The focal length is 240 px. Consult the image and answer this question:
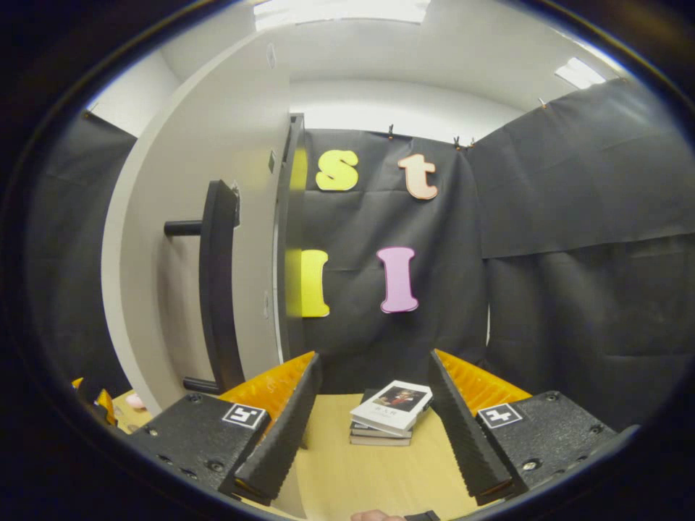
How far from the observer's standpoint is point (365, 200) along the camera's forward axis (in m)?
0.98

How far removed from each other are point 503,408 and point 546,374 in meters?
0.92

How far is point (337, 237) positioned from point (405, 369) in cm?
71.0

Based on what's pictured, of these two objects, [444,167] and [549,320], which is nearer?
[549,320]

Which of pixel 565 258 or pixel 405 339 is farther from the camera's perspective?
pixel 405 339

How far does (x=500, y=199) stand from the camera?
0.79 m

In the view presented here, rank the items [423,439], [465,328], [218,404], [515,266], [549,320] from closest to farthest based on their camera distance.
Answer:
1. [218,404]
2. [423,439]
3. [549,320]
4. [515,266]
5. [465,328]

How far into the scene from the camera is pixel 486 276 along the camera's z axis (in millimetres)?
902

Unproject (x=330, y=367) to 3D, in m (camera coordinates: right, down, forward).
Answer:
(-0.082, 0.511, 0.893)

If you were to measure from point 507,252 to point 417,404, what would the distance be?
0.73 meters

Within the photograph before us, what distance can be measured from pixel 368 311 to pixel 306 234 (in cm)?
43.7

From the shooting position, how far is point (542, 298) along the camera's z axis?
0.61m

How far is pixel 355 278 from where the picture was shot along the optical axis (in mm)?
933

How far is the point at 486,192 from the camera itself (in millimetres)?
869

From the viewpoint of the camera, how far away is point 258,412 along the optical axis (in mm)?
67

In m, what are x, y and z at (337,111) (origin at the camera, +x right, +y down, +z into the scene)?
(-0.082, -0.908, 1.012)

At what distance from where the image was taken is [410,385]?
667mm

